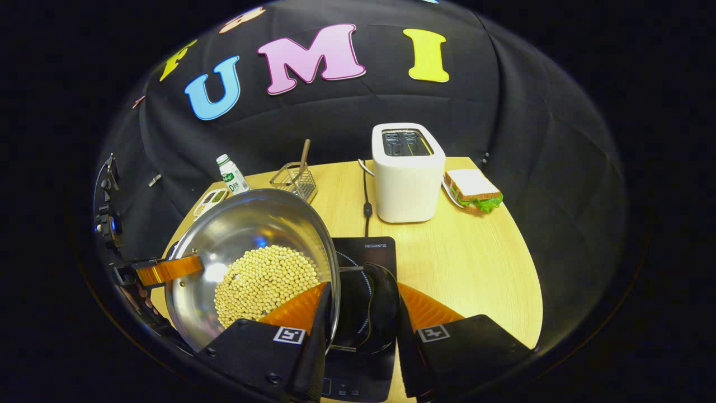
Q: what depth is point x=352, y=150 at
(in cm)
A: Approx. 71.0 centimetres.
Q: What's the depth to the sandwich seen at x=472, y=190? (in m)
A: Approx. 0.331 metres.
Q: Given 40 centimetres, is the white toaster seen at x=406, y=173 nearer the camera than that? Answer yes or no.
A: Yes.
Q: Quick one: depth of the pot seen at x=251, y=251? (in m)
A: Approx. 0.219 metres.
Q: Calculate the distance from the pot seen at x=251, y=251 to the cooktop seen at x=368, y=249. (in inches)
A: Approx. 7.2 inches.
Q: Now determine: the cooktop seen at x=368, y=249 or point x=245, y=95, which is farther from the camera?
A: Point x=245, y=95.
